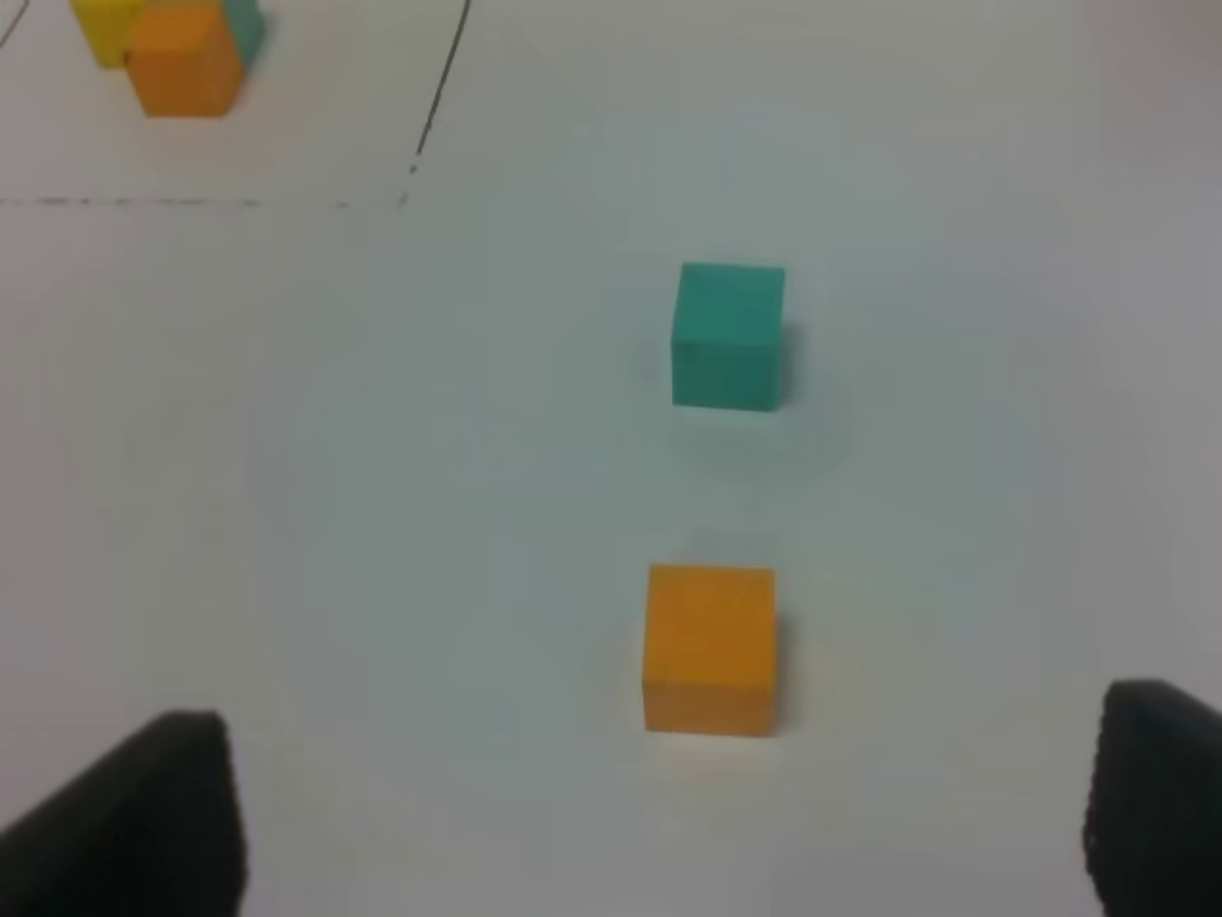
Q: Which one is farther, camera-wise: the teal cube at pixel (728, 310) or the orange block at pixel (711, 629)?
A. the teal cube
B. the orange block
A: A.
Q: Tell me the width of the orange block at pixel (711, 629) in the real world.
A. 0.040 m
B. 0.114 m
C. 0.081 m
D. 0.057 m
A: A.
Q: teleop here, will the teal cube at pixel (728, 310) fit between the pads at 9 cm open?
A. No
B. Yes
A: B.
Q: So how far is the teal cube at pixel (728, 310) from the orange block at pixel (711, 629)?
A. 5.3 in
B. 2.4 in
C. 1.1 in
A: A.
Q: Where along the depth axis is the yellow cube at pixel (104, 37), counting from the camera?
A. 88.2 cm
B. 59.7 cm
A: B.
